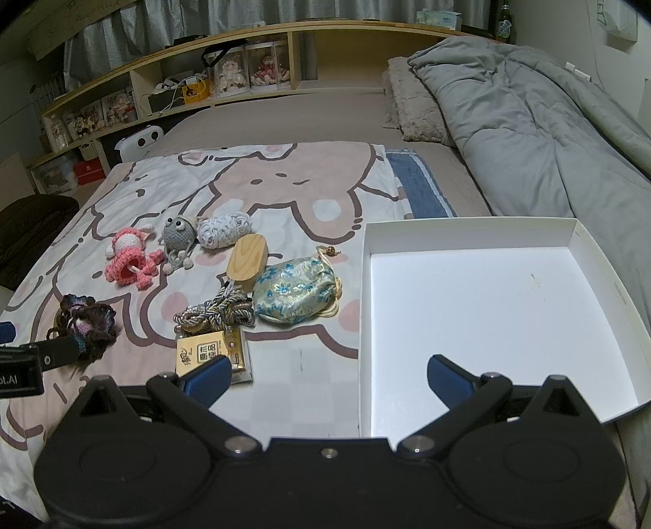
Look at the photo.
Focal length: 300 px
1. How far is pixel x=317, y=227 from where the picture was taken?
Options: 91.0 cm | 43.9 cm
43.9 cm
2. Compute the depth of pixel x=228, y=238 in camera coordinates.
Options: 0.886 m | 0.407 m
0.407 m
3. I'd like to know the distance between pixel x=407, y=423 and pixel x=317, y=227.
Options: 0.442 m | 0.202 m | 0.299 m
0.299 m
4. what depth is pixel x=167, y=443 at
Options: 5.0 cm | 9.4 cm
5.0 cm
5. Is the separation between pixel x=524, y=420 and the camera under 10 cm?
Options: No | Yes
Yes
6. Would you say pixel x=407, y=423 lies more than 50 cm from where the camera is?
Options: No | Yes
No
